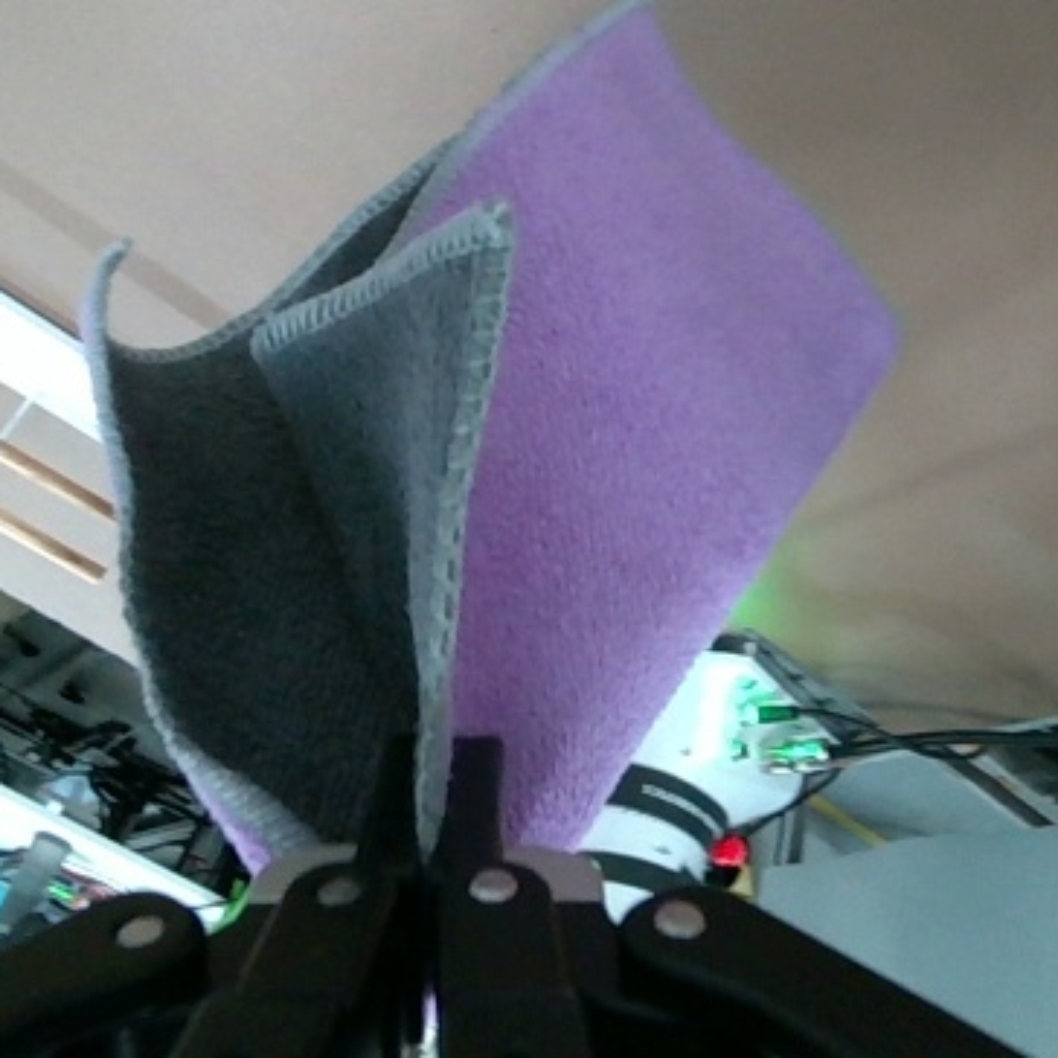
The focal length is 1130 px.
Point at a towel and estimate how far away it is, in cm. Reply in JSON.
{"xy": [524, 431], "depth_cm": 18.9}
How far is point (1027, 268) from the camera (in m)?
0.56
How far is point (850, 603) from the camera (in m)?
0.81
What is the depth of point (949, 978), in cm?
140.0
